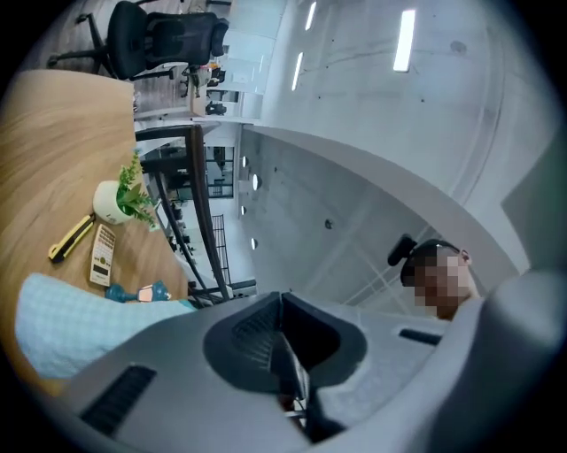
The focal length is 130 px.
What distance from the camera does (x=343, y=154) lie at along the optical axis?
1134mm

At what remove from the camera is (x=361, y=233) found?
2.35 m

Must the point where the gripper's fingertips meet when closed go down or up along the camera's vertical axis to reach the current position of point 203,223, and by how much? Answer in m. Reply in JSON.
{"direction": "up", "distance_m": 0.071}

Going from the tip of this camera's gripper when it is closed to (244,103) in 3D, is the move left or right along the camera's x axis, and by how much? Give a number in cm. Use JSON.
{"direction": "left", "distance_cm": 128.6}

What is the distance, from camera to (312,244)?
368.8 cm

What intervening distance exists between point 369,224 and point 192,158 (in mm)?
2623

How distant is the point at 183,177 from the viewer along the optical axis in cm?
588.8

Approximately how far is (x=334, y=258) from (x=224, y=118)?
17.117 ft

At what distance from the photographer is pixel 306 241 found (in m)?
3.90

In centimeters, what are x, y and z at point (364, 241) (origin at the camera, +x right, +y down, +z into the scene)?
(156.8, 28.5, 229.3)

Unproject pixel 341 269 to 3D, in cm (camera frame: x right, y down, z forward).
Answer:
(136.9, 99.9, 284.1)

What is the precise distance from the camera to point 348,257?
2655mm

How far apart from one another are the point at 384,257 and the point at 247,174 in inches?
255.18

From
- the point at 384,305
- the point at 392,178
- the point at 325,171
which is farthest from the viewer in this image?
the point at 325,171

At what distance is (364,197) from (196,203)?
8.343ft

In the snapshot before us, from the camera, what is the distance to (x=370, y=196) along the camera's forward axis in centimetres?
208.6

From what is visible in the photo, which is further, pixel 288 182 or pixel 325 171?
pixel 288 182

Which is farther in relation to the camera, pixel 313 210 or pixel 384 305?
pixel 313 210

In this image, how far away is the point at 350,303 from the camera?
2.60 metres

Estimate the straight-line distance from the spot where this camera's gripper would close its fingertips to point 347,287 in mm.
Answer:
3265

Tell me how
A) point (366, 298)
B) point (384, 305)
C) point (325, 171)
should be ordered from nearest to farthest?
1. point (384, 305)
2. point (366, 298)
3. point (325, 171)

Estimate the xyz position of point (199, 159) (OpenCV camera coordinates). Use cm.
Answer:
(-40.0, -32.5, 55.2)

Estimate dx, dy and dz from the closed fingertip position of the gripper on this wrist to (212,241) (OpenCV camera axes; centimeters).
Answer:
(-51.3, 5.6, 79.1)

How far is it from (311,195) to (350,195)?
3.920ft

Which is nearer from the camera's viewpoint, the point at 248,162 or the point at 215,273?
the point at 215,273

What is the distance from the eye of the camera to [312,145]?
1515 millimetres

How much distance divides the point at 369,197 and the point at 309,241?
2062 millimetres
